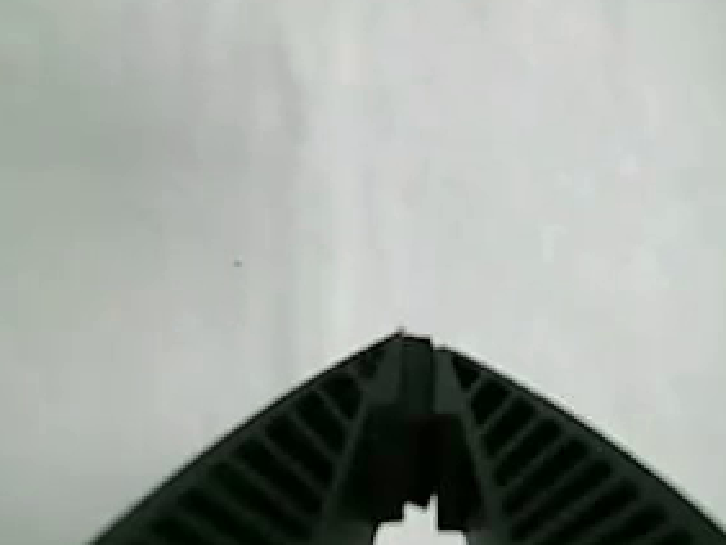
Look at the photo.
distance from camera to point x=585, y=16? Give it in mm.
about 178mm

How far off is point x=670, y=183 from whoever took this picture? Give it in mm.
about 179mm

how far away is point x=88, y=160 from the camera in this shot
Give it in mm.
about 203mm

From the viewpoint of this shot, is point x=328, y=152 under 400mm away? Write 1 for yes and 0 for no.
1

Estimate the distance between the camera and point x=570, y=24. Give it in mm.
about 179mm

Point x=585, y=199 is how far from the camera? Give it in mm.
about 183mm

